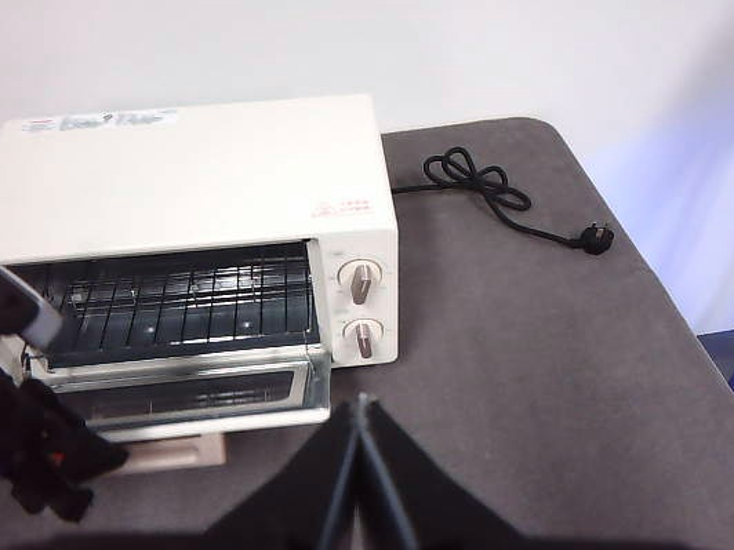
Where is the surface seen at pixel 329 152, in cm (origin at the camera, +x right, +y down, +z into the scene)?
(-3.4, -11.0, 56.0)

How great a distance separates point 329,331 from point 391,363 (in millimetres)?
107

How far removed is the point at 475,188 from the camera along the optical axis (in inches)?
32.56

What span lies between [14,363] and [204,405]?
0.566 feet

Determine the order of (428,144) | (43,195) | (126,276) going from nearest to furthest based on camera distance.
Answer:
(43,195)
(126,276)
(428,144)

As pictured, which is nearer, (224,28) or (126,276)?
(126,276)

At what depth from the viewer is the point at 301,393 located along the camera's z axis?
1.834 ft

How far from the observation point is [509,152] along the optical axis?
2.988 feet

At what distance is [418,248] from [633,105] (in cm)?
47.7

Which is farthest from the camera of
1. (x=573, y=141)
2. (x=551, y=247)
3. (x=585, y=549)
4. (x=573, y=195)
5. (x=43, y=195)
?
(x=573, y=141)

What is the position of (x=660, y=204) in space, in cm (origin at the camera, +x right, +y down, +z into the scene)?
(54.4, -13.0, 116.7)

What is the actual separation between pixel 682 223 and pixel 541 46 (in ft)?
1.769

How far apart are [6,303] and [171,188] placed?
19.9 centimetres

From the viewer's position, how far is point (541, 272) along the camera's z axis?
0.734 m

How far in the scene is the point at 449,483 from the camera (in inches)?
3.70

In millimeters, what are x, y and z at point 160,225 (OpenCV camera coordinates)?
(-163, -39, 493)

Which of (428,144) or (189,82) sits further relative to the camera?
(428,144)

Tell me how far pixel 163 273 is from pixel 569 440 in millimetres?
439

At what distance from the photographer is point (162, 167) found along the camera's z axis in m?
0.548

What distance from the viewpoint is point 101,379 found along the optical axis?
0.584m

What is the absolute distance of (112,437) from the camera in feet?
1.589

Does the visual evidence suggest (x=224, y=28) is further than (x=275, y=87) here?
No

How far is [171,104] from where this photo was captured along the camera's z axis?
2.815 feet
